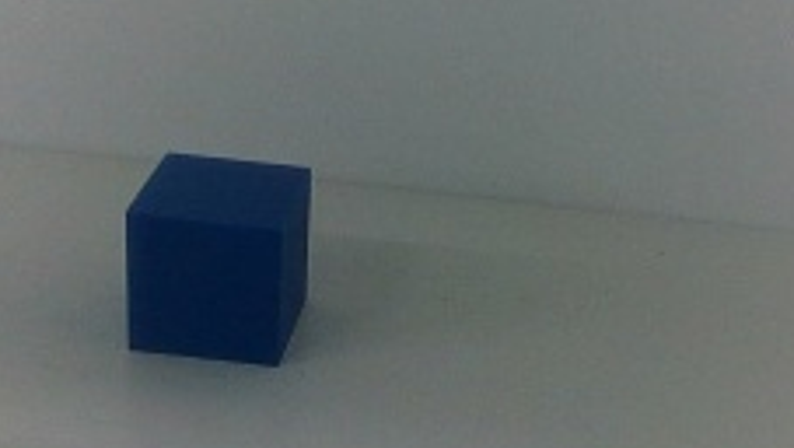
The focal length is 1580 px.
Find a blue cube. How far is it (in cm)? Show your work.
Location: (218, 211)
Endpoints: (205, 355), (226, 160)
Apparent size = sqrt((226 - 205)**2 + (355 - 160)**2) = 196 px
True size ~ 6.8 cm
Depth = focal length * true size / apparent size = 1580 * 6.8 / 196 = 54.8 cm
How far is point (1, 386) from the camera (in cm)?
49.6
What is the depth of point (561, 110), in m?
0.645
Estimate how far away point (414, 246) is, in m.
0.611
